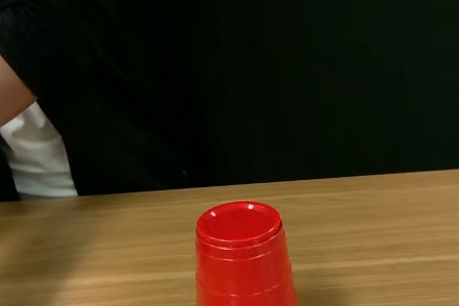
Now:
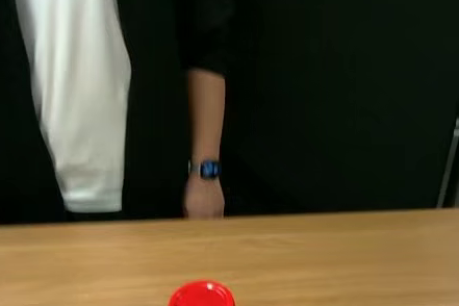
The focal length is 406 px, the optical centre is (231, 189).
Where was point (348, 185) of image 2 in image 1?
[399, 163]
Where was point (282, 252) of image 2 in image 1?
[331, 208]
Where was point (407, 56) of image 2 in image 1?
out of view
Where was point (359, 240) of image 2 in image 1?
[421, 195]
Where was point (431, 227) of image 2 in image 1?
out of view
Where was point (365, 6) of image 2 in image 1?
out of view
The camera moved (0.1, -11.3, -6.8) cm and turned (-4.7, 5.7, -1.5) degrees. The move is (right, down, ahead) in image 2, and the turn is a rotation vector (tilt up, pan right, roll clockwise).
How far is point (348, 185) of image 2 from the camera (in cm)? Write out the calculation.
Same point in image 1: (399, 163)
Lens distortion: small
Corrected for the turn = (399, 163) rotated by (4.7, -5.7, 1.5) degrees = (356, 135)
Shift in y = 135 − 185 = -50 px
Pixels from centre = 135 − 189 = -54 px
Depth = (focal length × move down − pixels from centre × move ahead) / shift = (406 × (-11.3) − (-54) × (-6.8)) / (-50) = (-4587.8 − 367.2) / (-50) = -4955 / (-50) = 99.1 cm
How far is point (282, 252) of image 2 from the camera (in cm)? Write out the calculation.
Same point in image 1: (331, 208)
Lens distortion: small
Corrected for the turn = (331, 208) rotated by (4.7, -5.7, 1.5) degrees = (289, 177)
Shift in y = 177 − 252 = -75 px
Pixels from centre = 177 − 189 = -12 px
Depth = (focal length × move down − pixels from centre × move ahead) / shift = (406 × (-11.3) − (-12) × (-6.8)) / (-75) = (-4587.8 − 81.6) / (-75) = -4669.4 / (-75) = 62.3 cm
